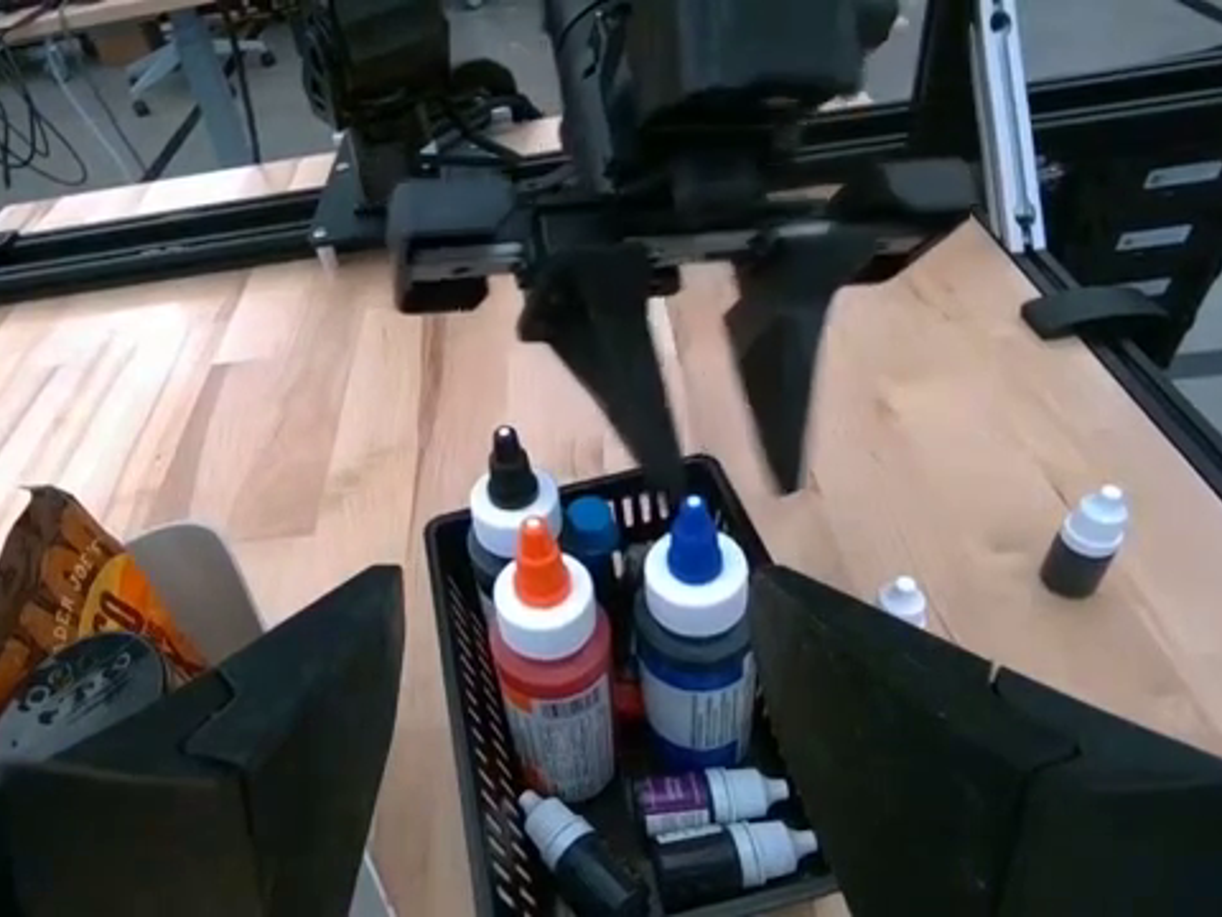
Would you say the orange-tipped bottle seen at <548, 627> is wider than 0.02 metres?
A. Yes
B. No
A
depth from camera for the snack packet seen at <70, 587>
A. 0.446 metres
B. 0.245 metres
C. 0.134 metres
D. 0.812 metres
B
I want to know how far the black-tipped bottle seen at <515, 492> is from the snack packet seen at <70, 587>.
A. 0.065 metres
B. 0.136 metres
B
